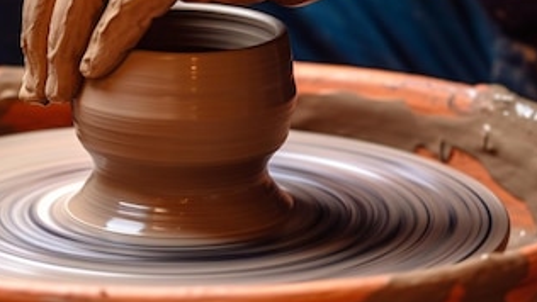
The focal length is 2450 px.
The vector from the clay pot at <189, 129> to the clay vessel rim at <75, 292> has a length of 175mm.
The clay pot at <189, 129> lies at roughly 1151mm from the camera.
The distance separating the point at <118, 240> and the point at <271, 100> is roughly 98mm.
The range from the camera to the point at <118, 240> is 1166mm.
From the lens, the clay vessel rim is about 994mm away.
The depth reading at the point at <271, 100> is 1167mm.
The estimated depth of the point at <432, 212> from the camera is 1215mm.
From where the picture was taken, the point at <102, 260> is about 1145mm away.
